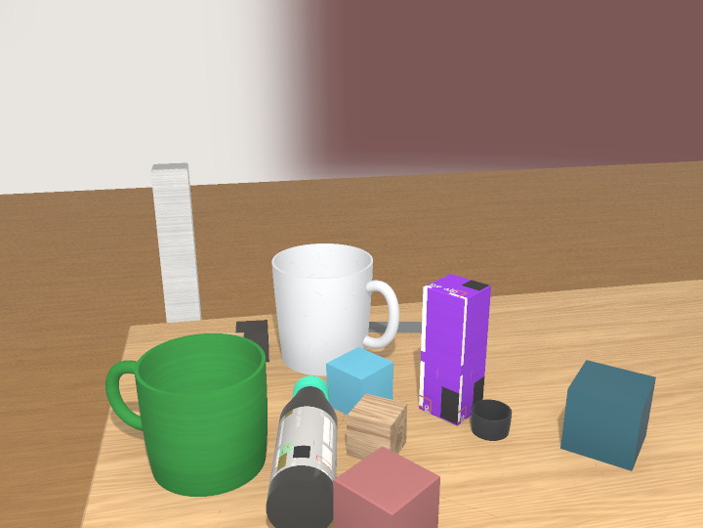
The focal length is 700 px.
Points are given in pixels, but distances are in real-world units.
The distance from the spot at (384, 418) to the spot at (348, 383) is 7 centimeters.
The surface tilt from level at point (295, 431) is 17 degrees.
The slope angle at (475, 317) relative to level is 90 degrees.
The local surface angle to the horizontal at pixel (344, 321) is 87 degrees.
